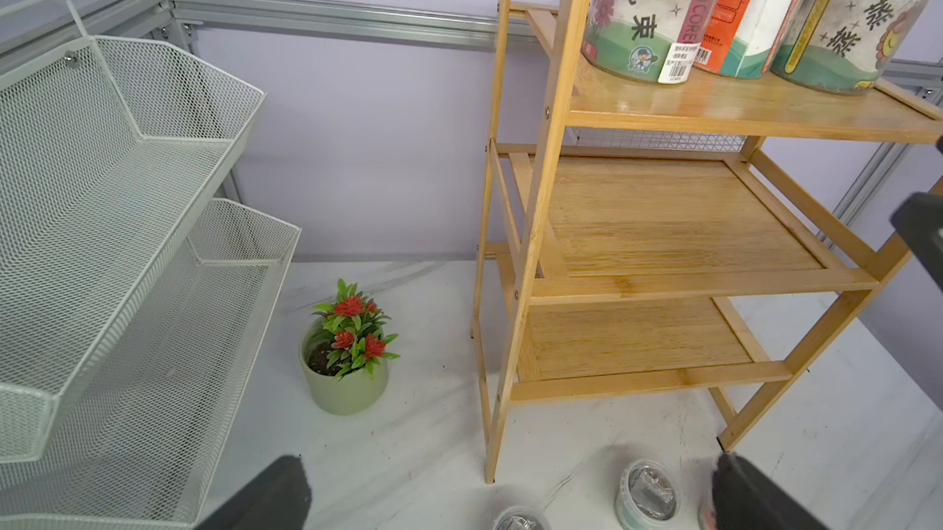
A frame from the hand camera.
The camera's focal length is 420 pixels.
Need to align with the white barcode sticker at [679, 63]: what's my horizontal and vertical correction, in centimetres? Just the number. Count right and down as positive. 10.4, -6.5
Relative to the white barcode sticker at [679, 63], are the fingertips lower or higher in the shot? lower
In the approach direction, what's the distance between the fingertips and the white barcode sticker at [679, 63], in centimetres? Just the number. 22.2
